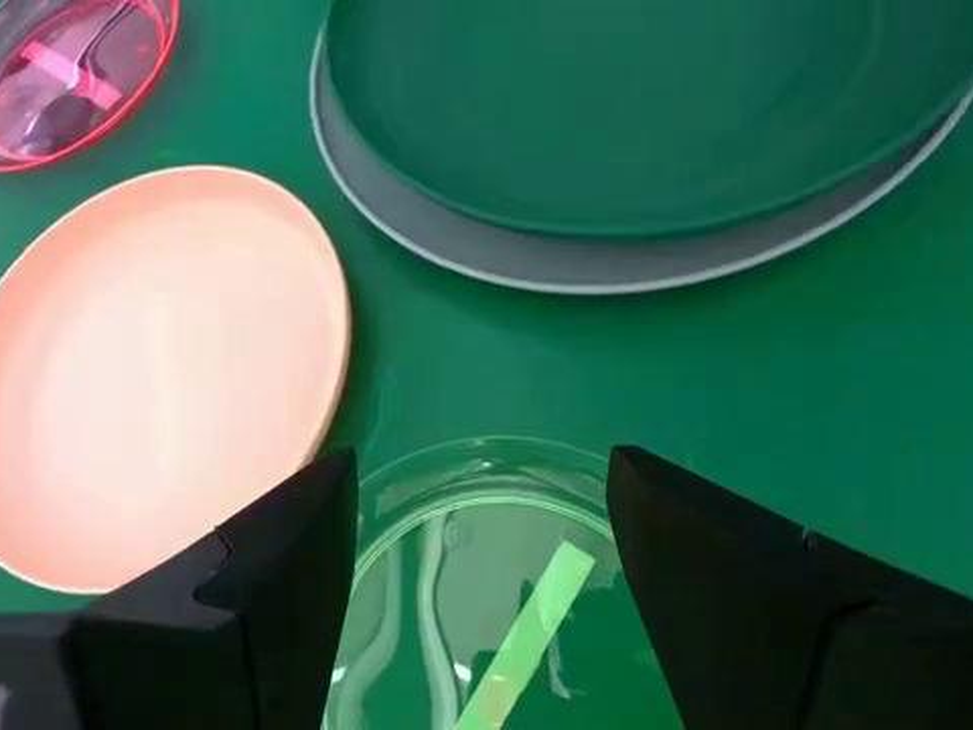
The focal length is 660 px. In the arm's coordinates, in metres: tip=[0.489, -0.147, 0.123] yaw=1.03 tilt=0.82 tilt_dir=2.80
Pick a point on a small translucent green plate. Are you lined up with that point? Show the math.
Small translucent green plate: at (473, 589)
Spot straight below the gripper: (526, 584)
Offset right in the picture ~ -0.018 m
Offset up in the picture ~ -0.001 m
Picture right, in the arm's axes = (cos(yaw), sin(yaw)) = (cos(1.03), sin(1.03)) = (0.515, 0.857)
Picture up, in the arm's axes = (-sin(yaw), cos(yaw)) = (-0.857, 0.515)
Move = offset right * picture right + offset up * picture up = -0.018 * (0.515, 0.857) + (-0.001) * (-0.857, 0.515) = (-0.008, -0.016) m
Target = tip + move = (0.489, -0.147) + (-0.008, -0.016) = (0.481, -0.163) m
Distance to move = sqrt((-0.008)**2 + (-0.016)**2) = 0.018 m
Lined up (within 0.02 m)? 0.018 < 0.02, so yes
